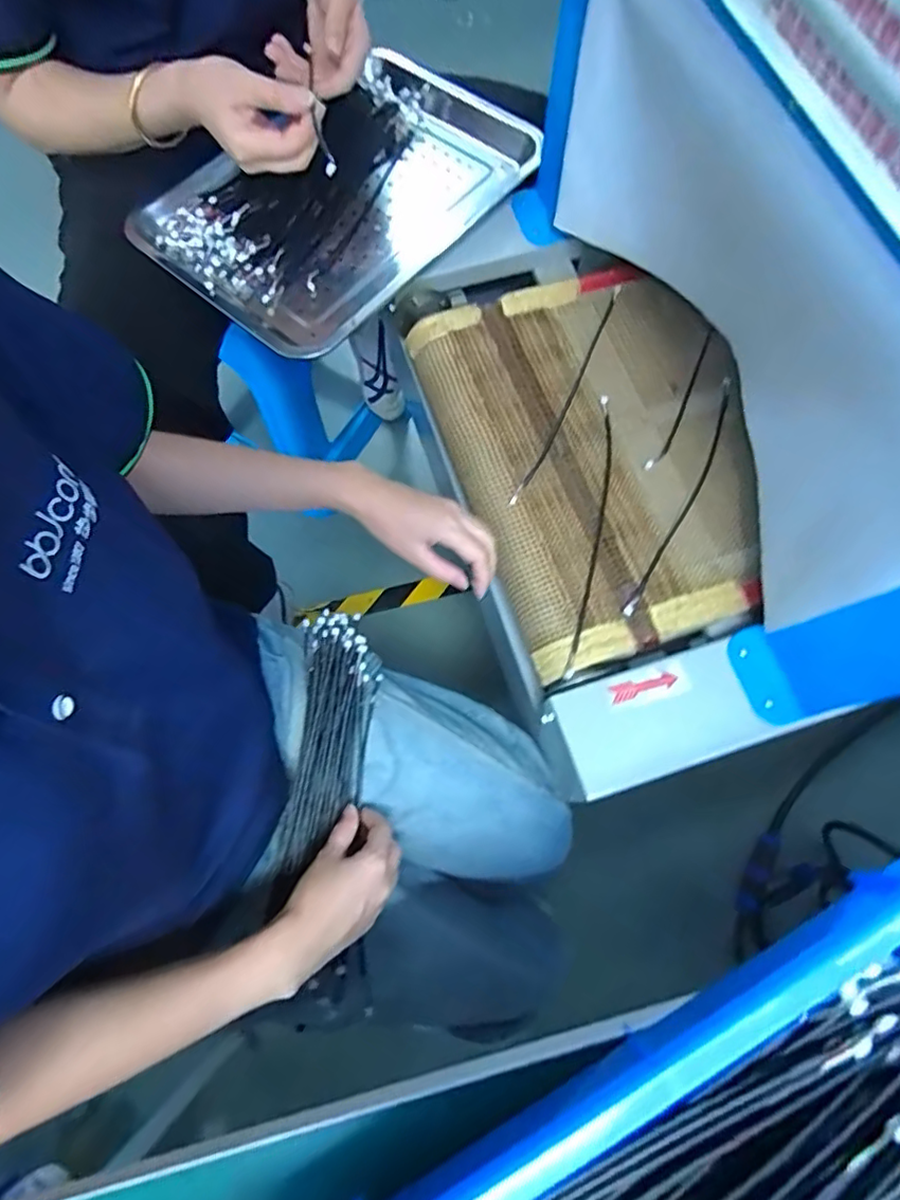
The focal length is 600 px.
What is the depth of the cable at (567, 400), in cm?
58.7
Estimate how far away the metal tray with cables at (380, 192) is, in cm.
65.1
